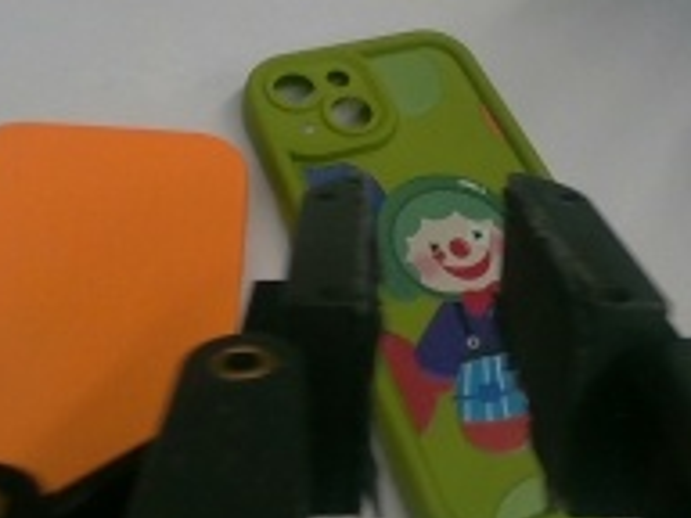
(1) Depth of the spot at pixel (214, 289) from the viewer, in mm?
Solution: Roughly 190 millimeters
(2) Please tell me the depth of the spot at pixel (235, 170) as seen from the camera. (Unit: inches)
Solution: Roughly 8.2 inches
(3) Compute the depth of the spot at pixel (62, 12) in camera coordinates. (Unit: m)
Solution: Roughly 0.248 meters
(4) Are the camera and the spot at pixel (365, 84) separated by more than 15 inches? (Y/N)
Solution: N
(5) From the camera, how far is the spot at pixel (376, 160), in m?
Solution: Roughly 0.217 meters
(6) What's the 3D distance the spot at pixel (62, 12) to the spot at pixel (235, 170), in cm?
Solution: Roughly 9.2 centimeters
